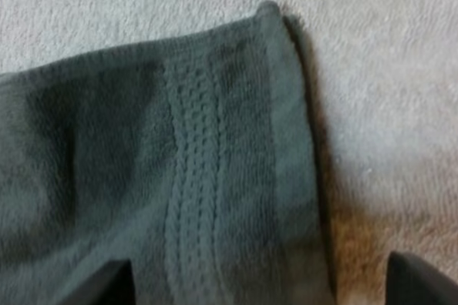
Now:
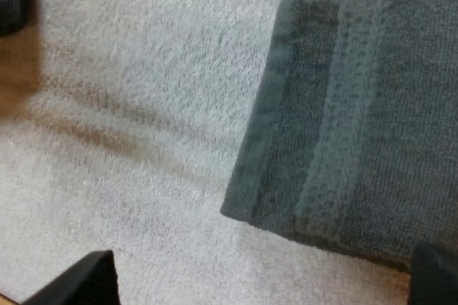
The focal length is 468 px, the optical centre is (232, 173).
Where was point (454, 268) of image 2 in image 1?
on the gripper
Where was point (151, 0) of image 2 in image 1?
out of view
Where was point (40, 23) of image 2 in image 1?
out of view
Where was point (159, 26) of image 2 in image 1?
out of view
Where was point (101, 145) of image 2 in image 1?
out of view
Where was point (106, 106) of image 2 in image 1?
out of view
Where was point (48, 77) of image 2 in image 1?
out of view
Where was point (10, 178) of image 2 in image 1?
out of view
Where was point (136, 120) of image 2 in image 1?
out of view
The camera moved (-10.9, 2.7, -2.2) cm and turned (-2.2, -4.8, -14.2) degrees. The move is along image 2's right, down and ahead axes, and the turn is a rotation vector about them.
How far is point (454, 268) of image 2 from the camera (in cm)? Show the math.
Same point in image 1: it moves with the camera, so can't triangulate
Depth by eye ≈ 9.1 cm
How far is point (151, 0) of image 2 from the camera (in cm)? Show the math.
Same point in image 1: out of view, so can't triangulate
Depth by eye ≈ 36.0 cm
